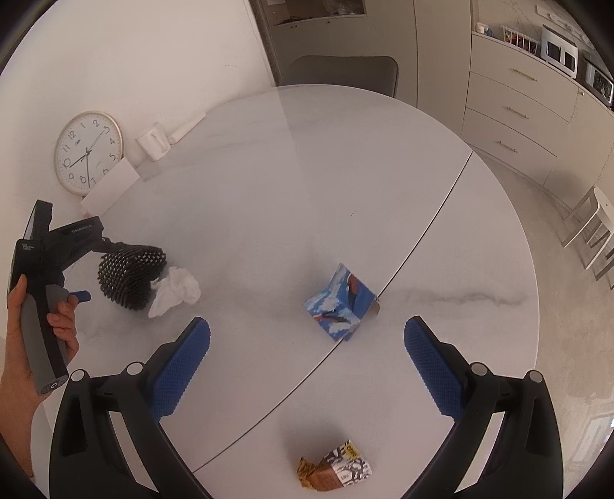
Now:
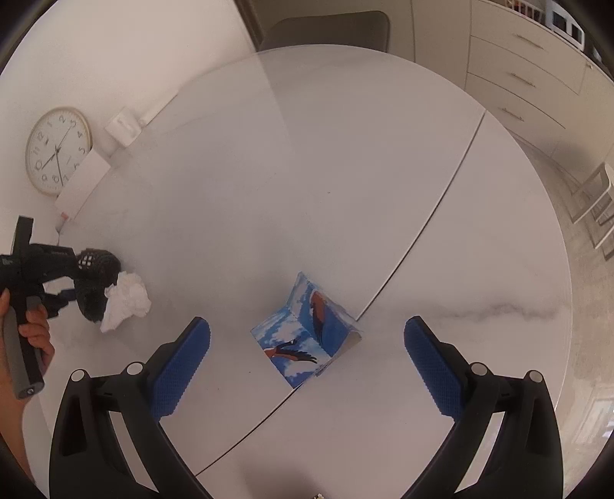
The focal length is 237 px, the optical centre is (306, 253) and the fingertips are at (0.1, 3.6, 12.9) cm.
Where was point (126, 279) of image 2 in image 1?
[177, 272]
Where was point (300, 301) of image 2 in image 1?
[339, 282]
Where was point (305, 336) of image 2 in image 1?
[341, 307]
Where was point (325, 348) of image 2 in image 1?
[356, 314]
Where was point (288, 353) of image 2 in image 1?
[331, 317]
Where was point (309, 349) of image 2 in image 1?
[345, 315]
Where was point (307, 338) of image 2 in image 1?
[343, 308]
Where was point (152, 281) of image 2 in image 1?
[200, 275]
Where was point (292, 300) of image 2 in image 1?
[333, 283]
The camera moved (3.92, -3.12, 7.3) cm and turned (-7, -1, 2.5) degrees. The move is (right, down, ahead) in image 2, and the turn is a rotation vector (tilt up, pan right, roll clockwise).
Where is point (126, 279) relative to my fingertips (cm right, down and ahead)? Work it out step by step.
Match in image 1: (177, 272)
Lens distortion: too large to triangulate
Depth ≈ 20.9 cm
Right of the camera ≈ -20.2 cm
Down from the camera ≈ 2.9 cm
Offset = (right, down, depth) - fingertips = (-20.2, 2.9, 20.9) - (0.1, 3.6, 12.9) = (-20.3, -0.7, 8.0) cm
Would the fingertips close on that exact spot? no
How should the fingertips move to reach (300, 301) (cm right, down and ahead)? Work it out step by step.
Match in image 1: (339, 282)
Lens distortion: small
Without the rotation = (339, 282) rotated by (7, 1, -2.5) degrees = (344, 251)
Parallax in y = 251 - 301 = -50 px
Pixels from centre = 251 - 253 = -2 px
Depth = (focal length * move down - pixels from centre * move ahead) / parallax = (237 * (-3.12) - (-2) * 7.3) / (-50) = (-739.44 - (-14.6)) / (-50) = -724.84 / (-50) = 14.5 cm
Right of the camera = (x - centre x) * depth / focal length = (300 - 306) * 14.5 / 237 = -0.4 cm
Down from the camera = (y - centre y) * depth / focal length = (301 - 253) * 14.5 / 237 = 2.9 cm
Offset = (right, down, depth) - fingertips = (-0.4, 2.9, 14.5) - (0.1, 3.6, 12.9) = (-0.5, -0.7, 1.6) cm
Would the fingertips close on that exact spot? no
